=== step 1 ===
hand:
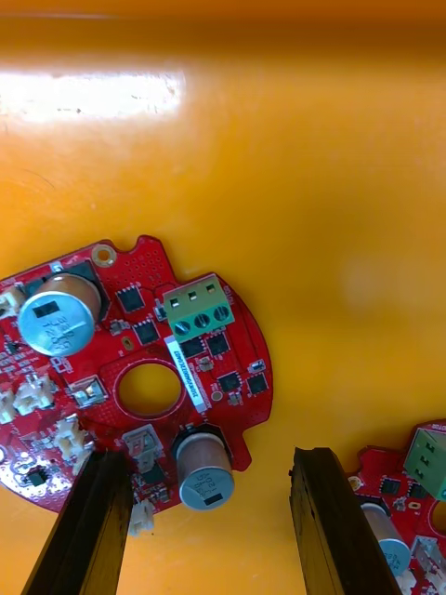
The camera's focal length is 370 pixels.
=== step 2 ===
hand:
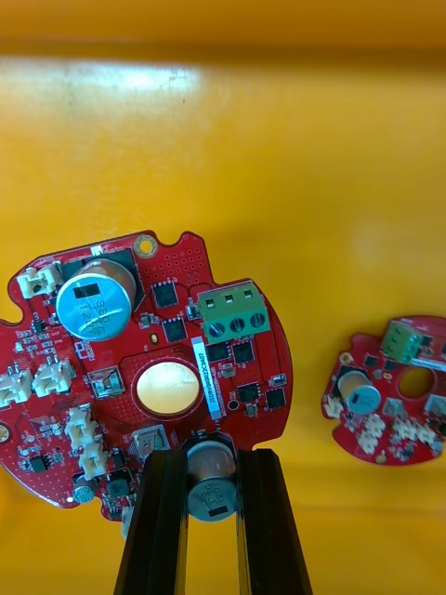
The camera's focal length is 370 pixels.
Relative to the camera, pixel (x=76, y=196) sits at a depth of 160 mm.
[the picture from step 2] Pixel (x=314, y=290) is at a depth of 176 mm.
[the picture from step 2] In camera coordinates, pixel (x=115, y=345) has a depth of 110 mm.
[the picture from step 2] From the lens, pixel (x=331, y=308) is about 180 mm away.
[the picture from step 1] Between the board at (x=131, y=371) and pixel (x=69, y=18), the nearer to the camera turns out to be pixel (x=69, y=18).
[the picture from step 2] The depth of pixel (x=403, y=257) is 168 mm.
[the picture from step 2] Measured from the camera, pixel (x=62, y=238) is 168 mm away.
